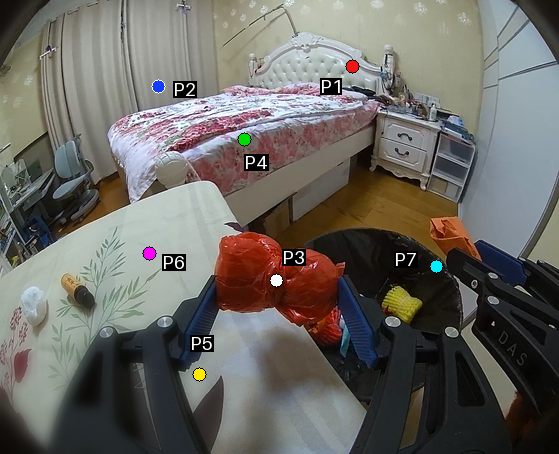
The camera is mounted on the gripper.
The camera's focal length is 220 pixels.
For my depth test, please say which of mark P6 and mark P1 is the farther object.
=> The more distant is mark P1.
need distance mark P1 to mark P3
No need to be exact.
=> Best guess: 228 centimetres.
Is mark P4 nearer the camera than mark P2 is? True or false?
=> true
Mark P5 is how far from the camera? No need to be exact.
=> Mark P5 sits about 12 centimetres away.
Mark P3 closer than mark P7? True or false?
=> true
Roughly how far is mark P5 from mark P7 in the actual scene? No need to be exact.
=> About 34 centimetres, straight-line.
